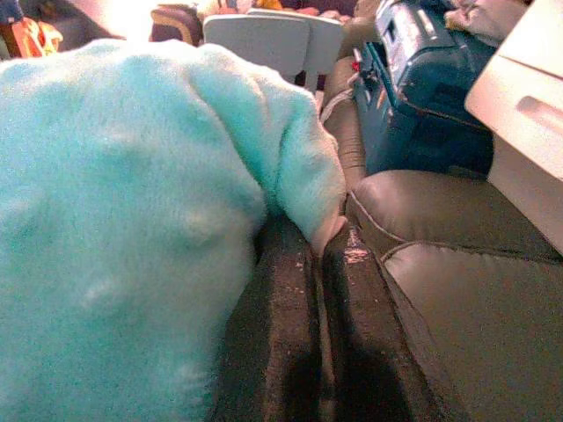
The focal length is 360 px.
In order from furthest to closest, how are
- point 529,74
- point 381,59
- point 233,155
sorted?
point 381,59 → point 529,74 → point 233,155

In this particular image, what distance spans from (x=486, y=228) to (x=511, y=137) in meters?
0.123

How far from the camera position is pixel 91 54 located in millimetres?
97

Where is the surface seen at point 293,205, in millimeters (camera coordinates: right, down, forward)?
(3, -1, 86)

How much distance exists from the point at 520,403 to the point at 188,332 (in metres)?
0.383

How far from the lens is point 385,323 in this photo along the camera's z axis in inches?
2.39

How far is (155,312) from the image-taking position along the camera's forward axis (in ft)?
0.223

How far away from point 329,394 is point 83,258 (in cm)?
5.2

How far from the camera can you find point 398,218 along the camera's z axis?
50.5 centimetres

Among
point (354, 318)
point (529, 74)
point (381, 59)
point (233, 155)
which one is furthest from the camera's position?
point (381, 59)

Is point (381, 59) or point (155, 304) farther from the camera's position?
point (381, 59)

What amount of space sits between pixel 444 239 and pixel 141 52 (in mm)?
462

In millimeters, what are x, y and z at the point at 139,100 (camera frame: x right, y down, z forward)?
(-31, -24, 79)

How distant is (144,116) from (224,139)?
0.058 feet

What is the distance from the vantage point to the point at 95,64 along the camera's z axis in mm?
88

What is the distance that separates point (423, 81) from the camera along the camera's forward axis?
609 millimetres

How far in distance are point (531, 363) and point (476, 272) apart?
0.101 metres

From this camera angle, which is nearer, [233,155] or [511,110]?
[233,155]

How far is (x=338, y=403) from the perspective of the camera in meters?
0.066

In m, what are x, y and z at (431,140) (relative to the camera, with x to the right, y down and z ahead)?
(0.273, -0.127, 0.652)

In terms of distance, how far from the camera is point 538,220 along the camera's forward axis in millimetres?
495

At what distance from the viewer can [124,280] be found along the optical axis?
6.6 cm

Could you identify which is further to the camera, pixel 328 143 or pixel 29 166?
pixel 328 143
